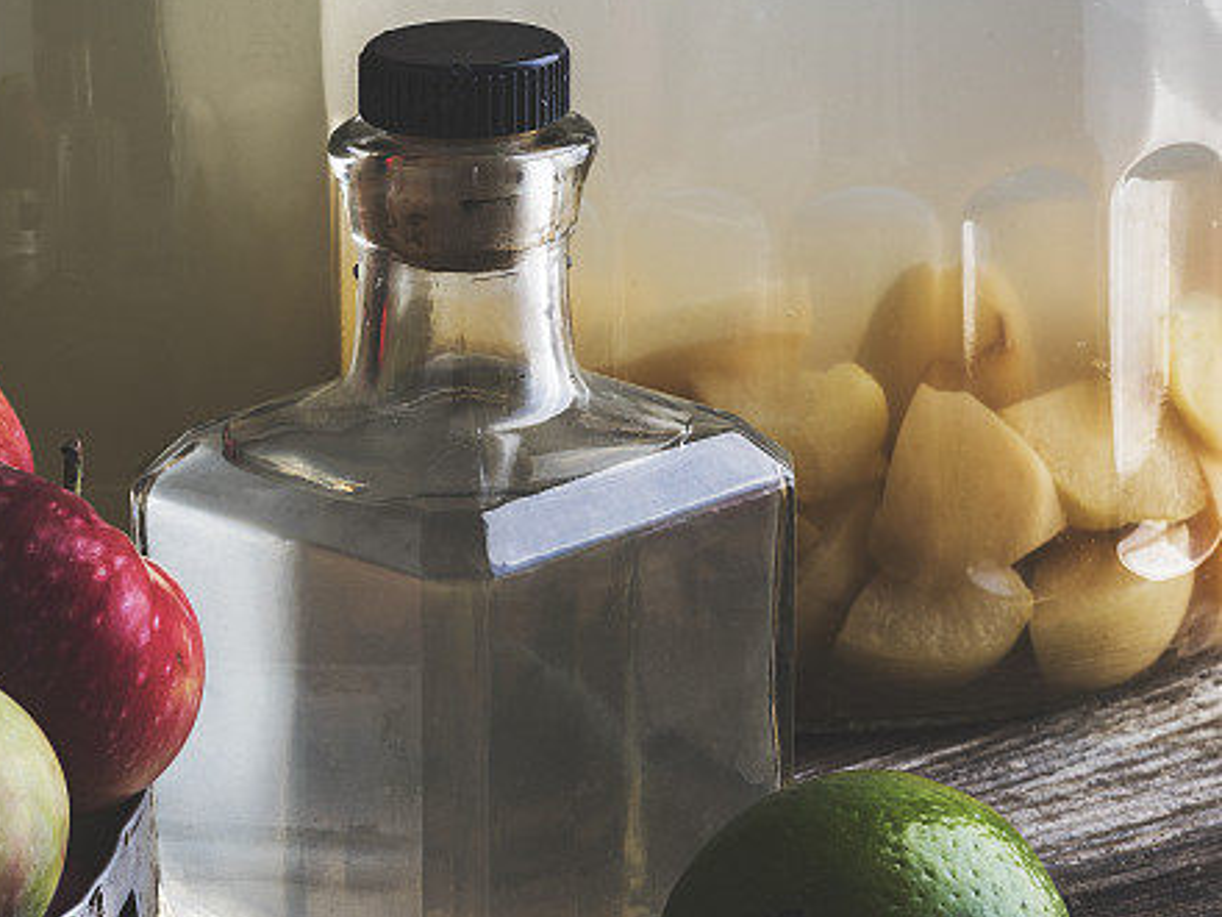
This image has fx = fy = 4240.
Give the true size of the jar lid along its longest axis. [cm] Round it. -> 3
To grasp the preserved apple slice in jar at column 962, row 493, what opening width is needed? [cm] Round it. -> 3
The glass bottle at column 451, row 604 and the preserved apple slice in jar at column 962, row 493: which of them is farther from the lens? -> preserved apple slice in jar
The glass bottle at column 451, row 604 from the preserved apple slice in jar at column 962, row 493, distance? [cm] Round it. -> 16
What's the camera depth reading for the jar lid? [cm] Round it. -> 66
